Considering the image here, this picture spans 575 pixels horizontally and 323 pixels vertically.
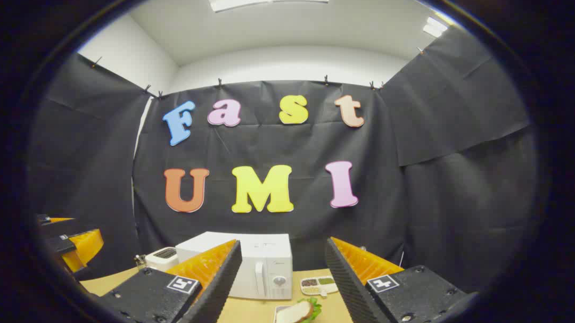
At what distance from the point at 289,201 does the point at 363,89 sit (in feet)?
3.733

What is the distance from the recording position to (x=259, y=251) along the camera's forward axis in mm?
487

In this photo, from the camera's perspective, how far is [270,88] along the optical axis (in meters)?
1.125

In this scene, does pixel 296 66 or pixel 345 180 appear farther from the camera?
pixel 296 66

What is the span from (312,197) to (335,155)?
325mm

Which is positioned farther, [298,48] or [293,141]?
[298,48]

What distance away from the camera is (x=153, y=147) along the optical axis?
2.733 ft

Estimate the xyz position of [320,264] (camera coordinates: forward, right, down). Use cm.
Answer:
(80.5, 20.6, 67.1)

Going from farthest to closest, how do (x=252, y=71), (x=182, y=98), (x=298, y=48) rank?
(x=298, y=48), (x=252, y=71), (x=182, y=98)

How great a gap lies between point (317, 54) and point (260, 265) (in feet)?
7.282

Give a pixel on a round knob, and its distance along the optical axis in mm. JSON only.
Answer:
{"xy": [279, 281], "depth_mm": 416}

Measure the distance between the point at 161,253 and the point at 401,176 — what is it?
1.394m

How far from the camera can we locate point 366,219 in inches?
34.50

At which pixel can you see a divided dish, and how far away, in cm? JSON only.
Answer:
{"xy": [319, 285], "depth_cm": 51.7}

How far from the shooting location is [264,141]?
1046 millimetres

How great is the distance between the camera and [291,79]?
1183 mm

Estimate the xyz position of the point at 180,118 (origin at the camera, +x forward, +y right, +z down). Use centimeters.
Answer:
(94.7, -70.9, -34.7)

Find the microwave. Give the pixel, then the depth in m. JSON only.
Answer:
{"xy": [254, 266], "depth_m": 0.434}

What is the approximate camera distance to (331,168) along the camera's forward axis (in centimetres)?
98.6

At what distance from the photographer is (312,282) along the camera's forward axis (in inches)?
21.81
